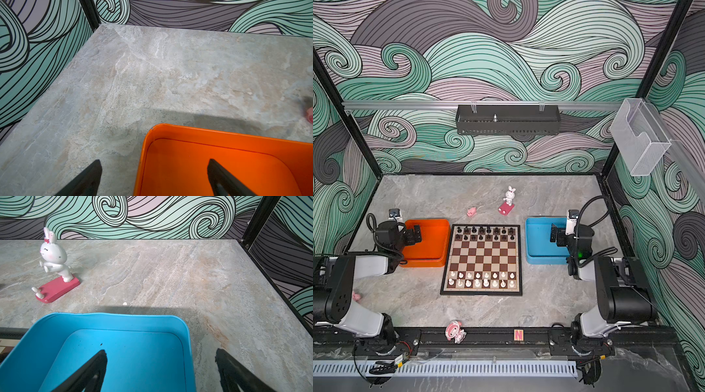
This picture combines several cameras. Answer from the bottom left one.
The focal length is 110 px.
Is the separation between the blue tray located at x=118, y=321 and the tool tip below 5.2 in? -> Yes
